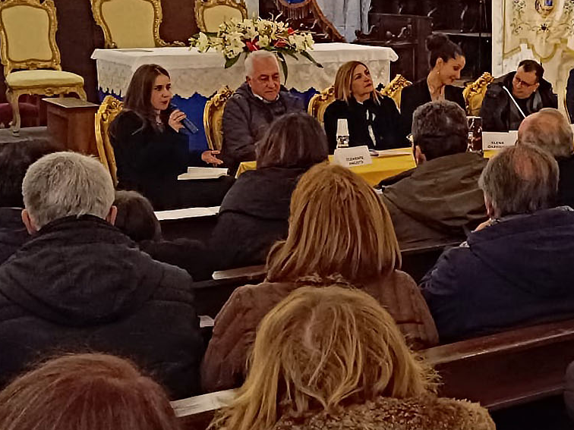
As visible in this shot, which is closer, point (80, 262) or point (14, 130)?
point (80, 262)

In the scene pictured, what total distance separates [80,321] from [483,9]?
8595 mm

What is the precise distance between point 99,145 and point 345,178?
3557 millimetres

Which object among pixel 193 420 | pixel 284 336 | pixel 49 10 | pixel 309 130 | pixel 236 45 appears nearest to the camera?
pixel 284 336

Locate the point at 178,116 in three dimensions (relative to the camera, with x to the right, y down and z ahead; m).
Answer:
(-0.56, -0.51, 5.26)

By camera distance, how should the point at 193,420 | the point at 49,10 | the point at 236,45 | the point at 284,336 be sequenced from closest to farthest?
the point at 284,336, the point at 193,420, the point at 236,45, the point at 49,10

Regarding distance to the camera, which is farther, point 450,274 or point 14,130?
point 14,130

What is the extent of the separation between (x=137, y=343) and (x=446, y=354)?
0.75m

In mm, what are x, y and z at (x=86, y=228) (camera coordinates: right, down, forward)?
(-478, 32, 2448)

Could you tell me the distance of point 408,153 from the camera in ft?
18.0

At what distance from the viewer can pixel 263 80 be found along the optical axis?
559 centimetres

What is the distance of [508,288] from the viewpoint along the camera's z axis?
9.20 feet

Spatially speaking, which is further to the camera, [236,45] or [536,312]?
[236,45]

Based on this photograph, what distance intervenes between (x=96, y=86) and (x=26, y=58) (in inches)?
34.1

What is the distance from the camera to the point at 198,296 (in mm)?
3296

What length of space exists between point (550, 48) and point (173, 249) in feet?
19.9

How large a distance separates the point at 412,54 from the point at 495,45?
6.91ft

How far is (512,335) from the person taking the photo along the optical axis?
2.69 m

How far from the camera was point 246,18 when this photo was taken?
31.6 ft

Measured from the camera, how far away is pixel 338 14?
10.7m

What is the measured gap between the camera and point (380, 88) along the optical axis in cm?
785

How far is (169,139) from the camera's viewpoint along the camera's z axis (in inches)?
196

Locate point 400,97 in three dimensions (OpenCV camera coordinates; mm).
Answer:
(719, -746, 6466)
